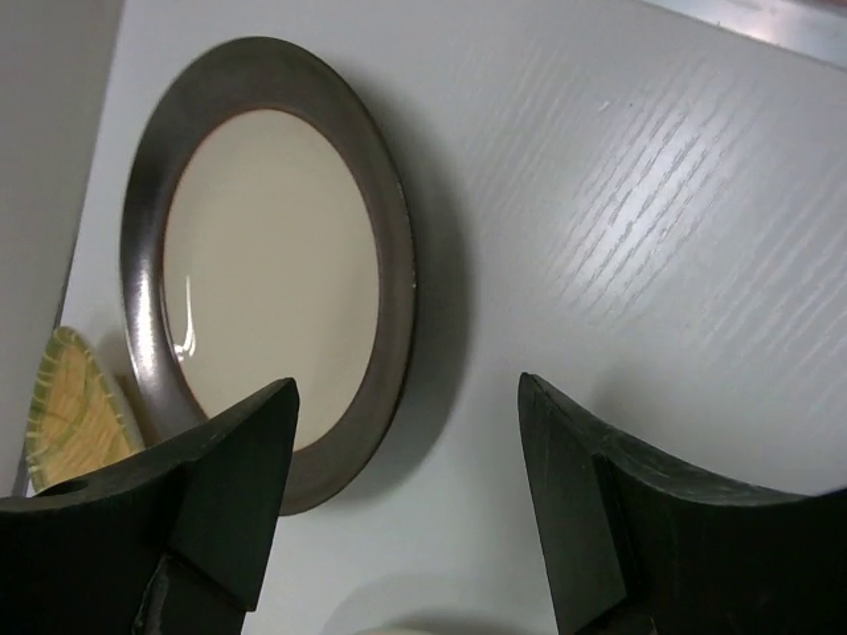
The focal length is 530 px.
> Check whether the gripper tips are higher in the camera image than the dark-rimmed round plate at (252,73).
no
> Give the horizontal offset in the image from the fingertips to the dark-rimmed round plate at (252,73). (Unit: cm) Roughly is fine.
left 8 cm
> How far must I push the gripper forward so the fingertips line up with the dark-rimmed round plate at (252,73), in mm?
about 179 mm
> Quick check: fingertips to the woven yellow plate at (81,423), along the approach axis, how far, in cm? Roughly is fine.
about 11 cm
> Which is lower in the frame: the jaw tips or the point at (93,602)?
the point at (93,602)
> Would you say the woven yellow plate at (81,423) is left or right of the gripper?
left
